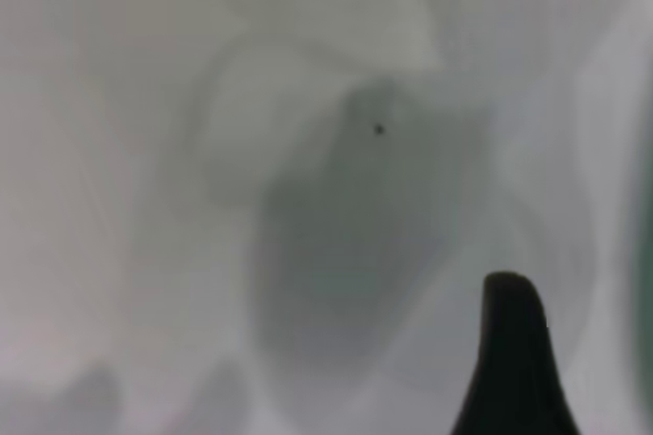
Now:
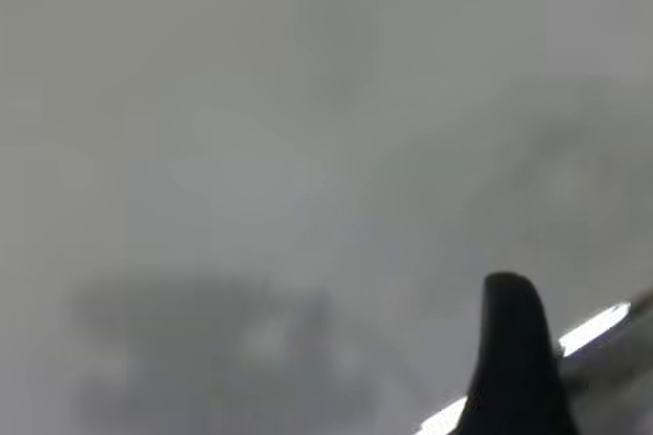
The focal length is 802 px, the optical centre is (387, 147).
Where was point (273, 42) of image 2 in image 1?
[22, 406]
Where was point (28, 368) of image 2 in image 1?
out of view
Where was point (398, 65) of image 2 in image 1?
[243, 359]
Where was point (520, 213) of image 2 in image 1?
out of view
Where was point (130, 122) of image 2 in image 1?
out of view
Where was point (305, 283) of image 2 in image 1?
out of view
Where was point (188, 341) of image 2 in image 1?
out of view
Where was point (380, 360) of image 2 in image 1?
out of view
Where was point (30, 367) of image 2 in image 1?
out of view
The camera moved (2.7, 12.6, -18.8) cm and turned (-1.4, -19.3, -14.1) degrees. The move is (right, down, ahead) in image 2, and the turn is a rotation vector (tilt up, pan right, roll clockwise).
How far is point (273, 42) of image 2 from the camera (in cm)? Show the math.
Match in image 1: (22, 406)
Lens distortion: small
Corrected for the turn = (22, 406) rotated by (1.4, 19.3, 14.1) degrees = (270, 305)
Shift in y = 305 - 42 = 263 px
Pixels from centre = 305 - 147 = 158 px
Depth = (focal length * move down - pixels from centre * move ahead) / shift = (802 * 12.6 - 158 * (-18.8)) / 263 = (10105.2 - (-2970.4)) / 263 = 13075.6 / 263 = 49.7 cm
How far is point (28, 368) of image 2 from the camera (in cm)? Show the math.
Match in image 1: out of view, so can't triangulate
Depth by eye ≈ 43.8 cm
